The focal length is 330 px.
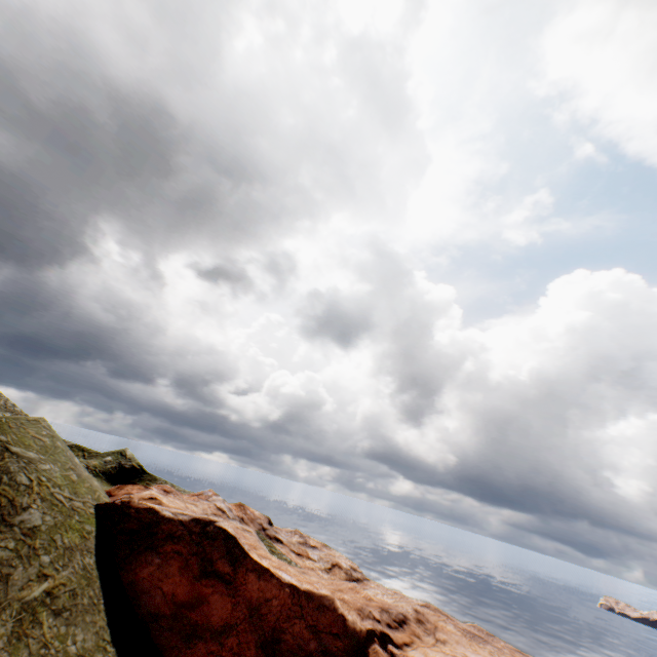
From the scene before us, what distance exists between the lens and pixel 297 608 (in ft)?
85.4

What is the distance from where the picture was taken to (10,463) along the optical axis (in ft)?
72.7

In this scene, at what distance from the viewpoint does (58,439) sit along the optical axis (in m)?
28.1

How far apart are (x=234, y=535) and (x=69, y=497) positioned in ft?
41.3

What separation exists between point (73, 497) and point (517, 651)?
54361mm

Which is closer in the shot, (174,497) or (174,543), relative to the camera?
(174,543)

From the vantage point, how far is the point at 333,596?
28.8 m

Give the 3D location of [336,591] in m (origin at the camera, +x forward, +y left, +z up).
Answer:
(33.72, -0.79, -27.03)

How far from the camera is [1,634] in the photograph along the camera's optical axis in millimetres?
15750

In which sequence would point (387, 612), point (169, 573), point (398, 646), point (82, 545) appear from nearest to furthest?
point (82, 545)
point (169, 573)
point (398, 646)
point (387, 612)

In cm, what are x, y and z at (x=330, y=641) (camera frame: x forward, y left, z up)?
(2684, -13, -2554)

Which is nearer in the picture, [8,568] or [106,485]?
[8,568]

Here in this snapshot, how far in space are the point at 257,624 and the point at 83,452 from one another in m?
37.1

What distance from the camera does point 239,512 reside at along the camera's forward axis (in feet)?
133

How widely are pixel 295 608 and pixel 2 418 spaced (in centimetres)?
2725

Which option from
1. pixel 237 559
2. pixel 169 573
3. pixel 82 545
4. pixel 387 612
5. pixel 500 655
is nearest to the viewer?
pixel 82 545

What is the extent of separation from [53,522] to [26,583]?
13.6 feet

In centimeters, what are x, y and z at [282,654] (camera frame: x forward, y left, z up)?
(2403, 334, -2384)

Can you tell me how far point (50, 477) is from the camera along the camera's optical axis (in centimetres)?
2405

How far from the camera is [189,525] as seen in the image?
87.8 ft

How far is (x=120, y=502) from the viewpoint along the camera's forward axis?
2642cm

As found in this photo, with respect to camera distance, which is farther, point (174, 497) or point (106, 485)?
point (106, 485)

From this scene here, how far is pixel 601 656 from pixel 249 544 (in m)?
102
